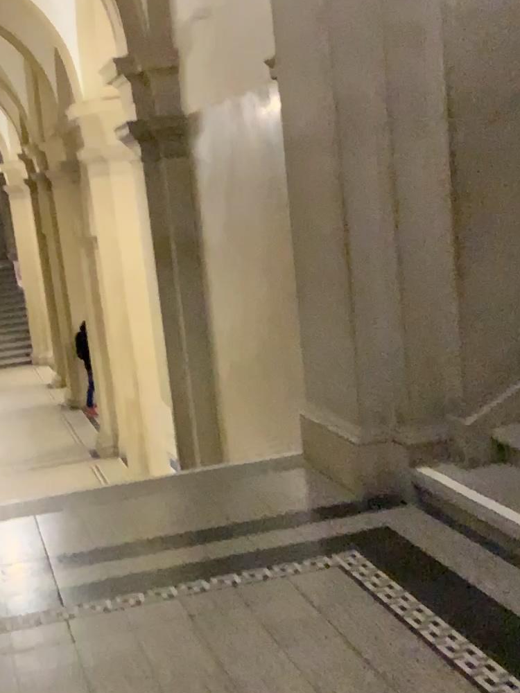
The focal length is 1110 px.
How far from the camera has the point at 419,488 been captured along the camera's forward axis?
14.8 feet

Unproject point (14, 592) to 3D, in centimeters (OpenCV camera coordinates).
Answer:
(-95, 95, 418)

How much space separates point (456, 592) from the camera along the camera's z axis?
3.74m

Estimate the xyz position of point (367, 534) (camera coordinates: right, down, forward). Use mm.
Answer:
(436, 764, 4450)

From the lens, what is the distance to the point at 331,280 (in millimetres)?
4937

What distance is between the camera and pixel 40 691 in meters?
3.25

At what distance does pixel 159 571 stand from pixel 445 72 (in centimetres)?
226

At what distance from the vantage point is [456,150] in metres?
4.49

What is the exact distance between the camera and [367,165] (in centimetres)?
462

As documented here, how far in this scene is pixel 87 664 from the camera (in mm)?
3424

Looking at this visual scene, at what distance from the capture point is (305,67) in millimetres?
4849

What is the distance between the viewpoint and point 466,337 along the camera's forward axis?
4582 mm

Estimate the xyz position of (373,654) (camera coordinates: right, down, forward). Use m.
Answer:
(0.34, 0.93, 3.30)
